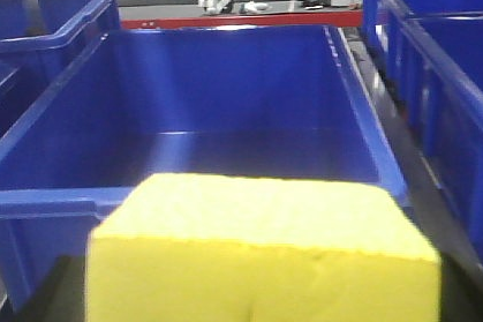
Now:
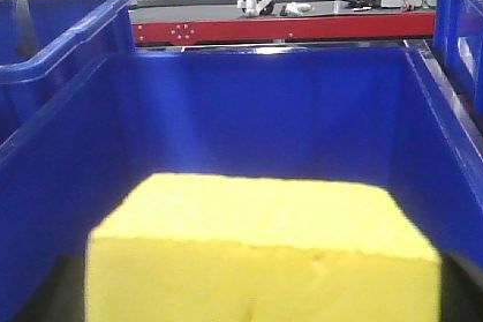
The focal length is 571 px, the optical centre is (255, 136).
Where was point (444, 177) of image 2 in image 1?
[344, 101]
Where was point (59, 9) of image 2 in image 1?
[61, 0]
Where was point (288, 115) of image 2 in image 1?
[245, 78]
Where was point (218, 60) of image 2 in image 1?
[192, 36]
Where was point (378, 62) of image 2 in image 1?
[310, 37]
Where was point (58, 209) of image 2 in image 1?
[83, 137]
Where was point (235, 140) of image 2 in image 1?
[205, 98]
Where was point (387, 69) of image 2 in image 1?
[317, 42]
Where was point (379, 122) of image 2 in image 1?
[312, 82]
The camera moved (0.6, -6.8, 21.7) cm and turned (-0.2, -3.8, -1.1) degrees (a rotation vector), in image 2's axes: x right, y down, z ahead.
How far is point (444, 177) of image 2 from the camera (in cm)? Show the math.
Match in image 1: (344, 101)
Lens distortion: small
With the camera's turn undone = (344, 101) rotated by (0.2, 3.8, 1.1) degrees = (384, 101)
Parallax in y = 101 - 177 = -76 px
Pixels from centre = 101 - 136 = -35 px
Depth = (focal length * move down - pixels from centre * move ahead) / parallax = (571 * (-6.8) - (-35) * 21.7) / (-76) = (-3882.8 - (-759.5)) / (-76) = -3123.3 / (-76) = 41.1 cm
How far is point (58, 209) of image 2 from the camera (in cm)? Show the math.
Match in image 1: (83, 137)
Lens distortion: small
With the camera's turn undone = (83, 137) rotated by (0.2, 3.8, 1.1) degrees = (124, 132)
Parallax in y = 132 - 209 = -77 px
Pixels from centre = 132 - 136 = -4 px
Depth = (focal length * move down - pixels from centre * move ahead) / parallax = (571 * (-6.8) - (-4) * 21.7) / (-77) = (-3882.8 - (-86.8)) / (-77) = -3796 / (-77) = 49.3 cm
